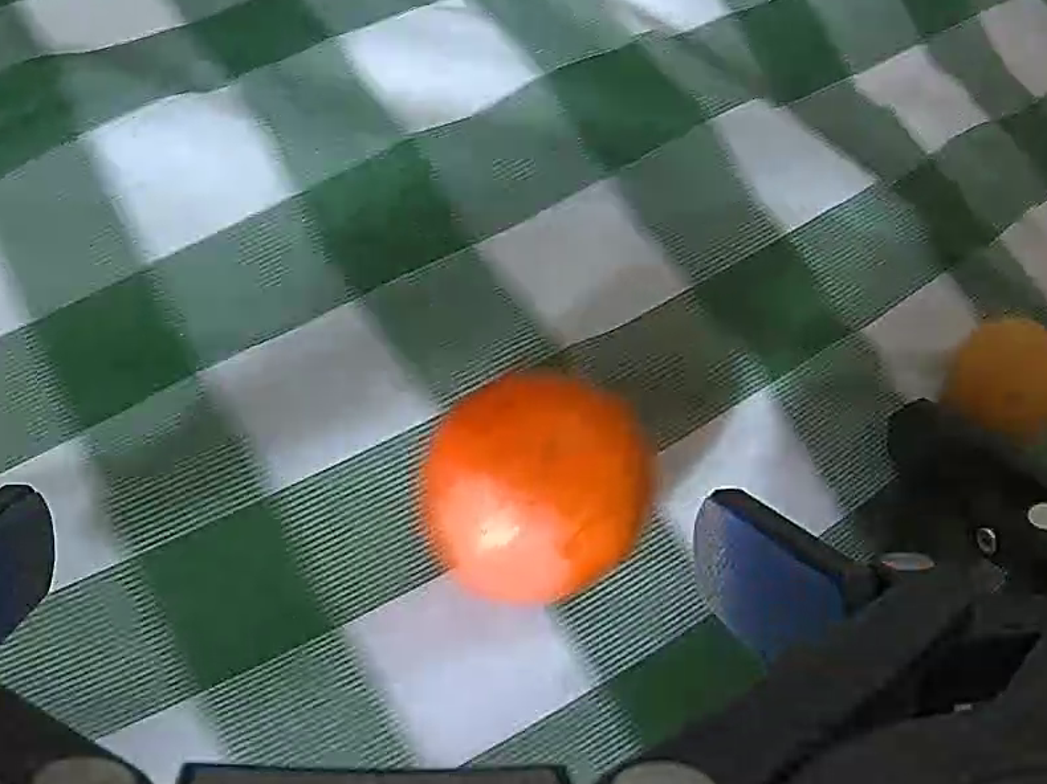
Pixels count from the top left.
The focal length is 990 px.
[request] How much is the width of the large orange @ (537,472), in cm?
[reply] 3.6 centimetres
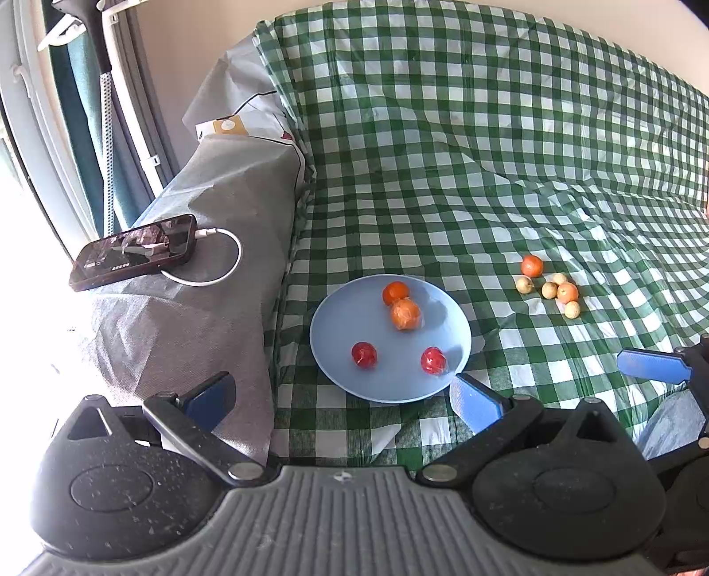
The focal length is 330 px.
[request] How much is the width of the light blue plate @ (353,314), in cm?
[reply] 19.3 centimetres
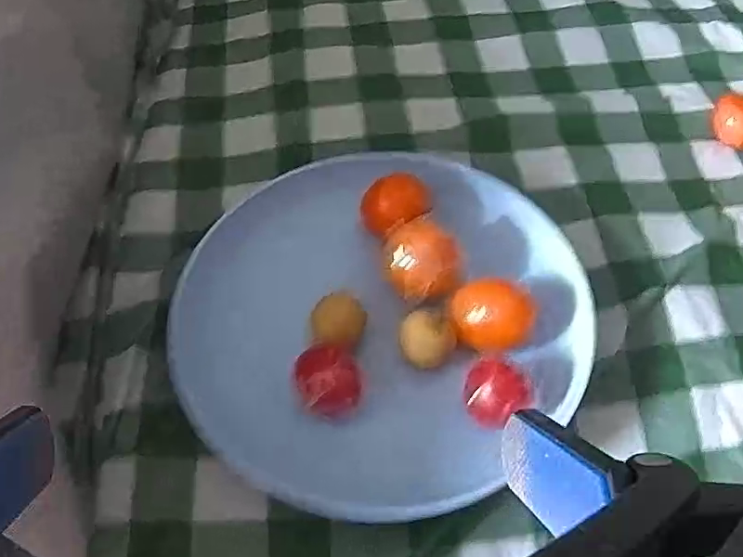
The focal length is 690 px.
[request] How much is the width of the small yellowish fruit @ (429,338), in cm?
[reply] 2.6 centimetres
